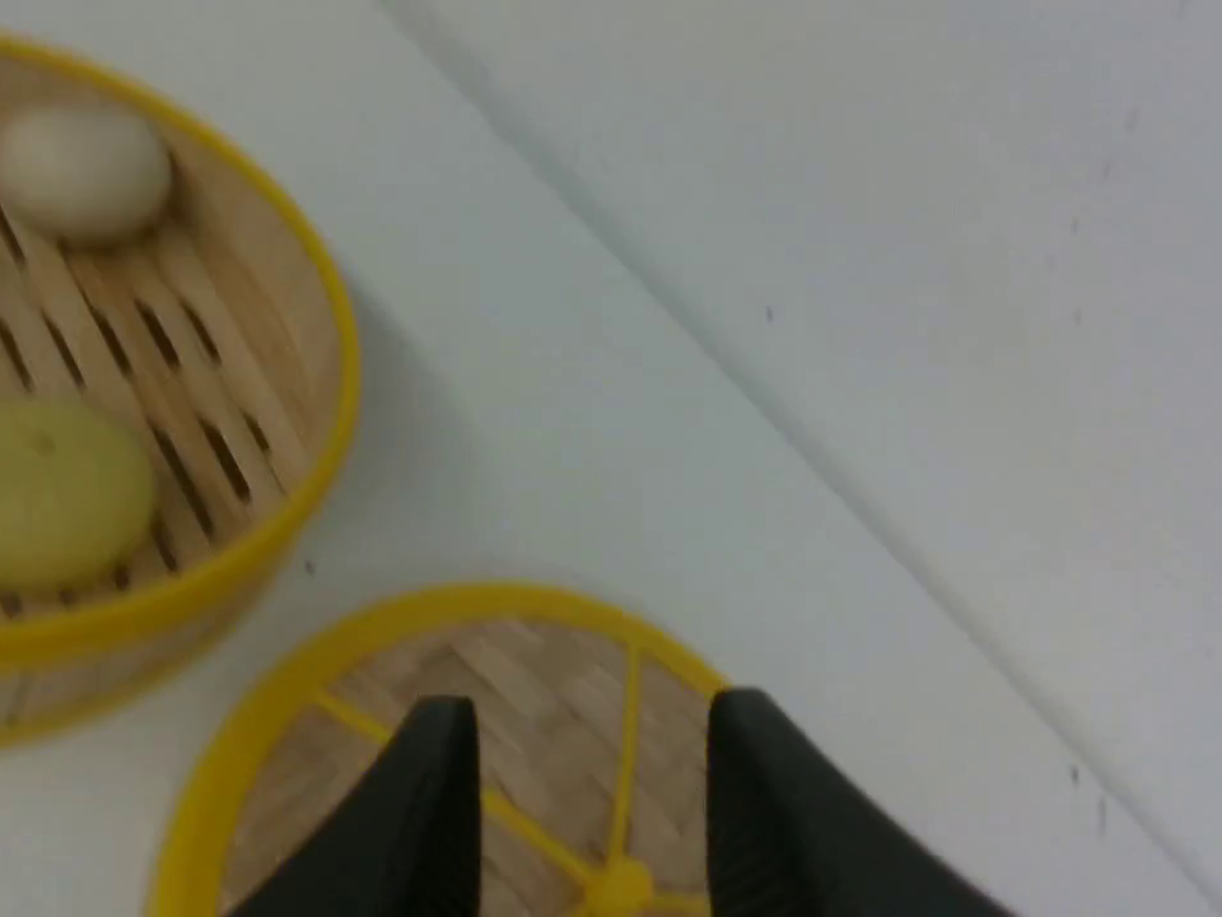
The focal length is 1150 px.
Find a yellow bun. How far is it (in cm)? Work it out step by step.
Pixel: (37, 488)
Endpoints: (34, 399), (34, 590)
Apparent size = 590 - 399 = 191 px
Physical size ≈ 4.9 cm
Distance from the camera = focal length * physical size / apparent size = 1150 * 4.9 / 191 = 29.5 cm
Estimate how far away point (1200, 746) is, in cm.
47.6
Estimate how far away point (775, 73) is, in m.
0.486
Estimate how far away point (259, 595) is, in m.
0.352
